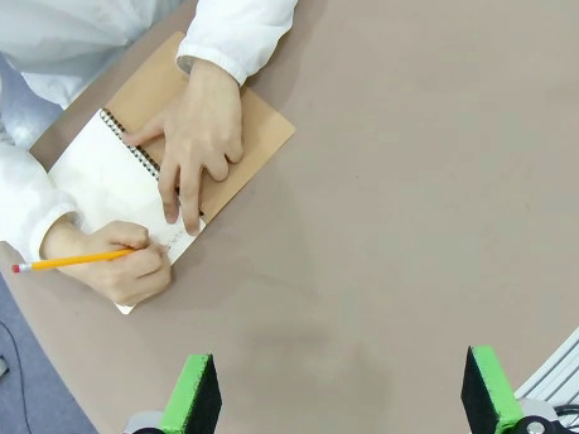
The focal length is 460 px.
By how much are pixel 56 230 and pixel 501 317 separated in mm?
479

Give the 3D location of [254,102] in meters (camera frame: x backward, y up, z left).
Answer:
(-0.493, 0.126, 0.040)

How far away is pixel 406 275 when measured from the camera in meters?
0.439

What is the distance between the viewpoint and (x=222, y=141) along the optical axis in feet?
1.488

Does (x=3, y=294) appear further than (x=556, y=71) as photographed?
Yes

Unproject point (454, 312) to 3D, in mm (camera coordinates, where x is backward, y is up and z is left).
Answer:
(-425, -95, -163)

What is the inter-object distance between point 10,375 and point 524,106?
1.817 metres

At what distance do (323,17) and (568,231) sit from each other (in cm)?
36.1

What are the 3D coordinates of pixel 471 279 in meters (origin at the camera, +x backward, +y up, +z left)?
(-0.427, -0.062, -0.180)

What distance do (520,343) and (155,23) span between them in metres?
0.605

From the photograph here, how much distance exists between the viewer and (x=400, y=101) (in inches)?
18.27

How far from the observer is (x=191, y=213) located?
1.510 feet

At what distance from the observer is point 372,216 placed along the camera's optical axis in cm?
45.3

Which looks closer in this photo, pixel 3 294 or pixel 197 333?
pixel 197 333

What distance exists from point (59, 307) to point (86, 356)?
2.71 inches

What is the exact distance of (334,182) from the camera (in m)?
0.465

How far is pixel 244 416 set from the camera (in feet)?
1.469

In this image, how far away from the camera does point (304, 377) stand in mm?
443

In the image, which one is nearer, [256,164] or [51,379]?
[256,164]

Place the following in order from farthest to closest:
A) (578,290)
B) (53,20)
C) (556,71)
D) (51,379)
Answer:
1. (51,379)
2. (53,20)
3. (556,71)
4. (578,290)

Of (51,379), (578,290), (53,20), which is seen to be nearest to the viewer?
(578,290)

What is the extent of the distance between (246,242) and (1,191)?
30.2cm

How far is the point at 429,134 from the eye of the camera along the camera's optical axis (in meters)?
0.454
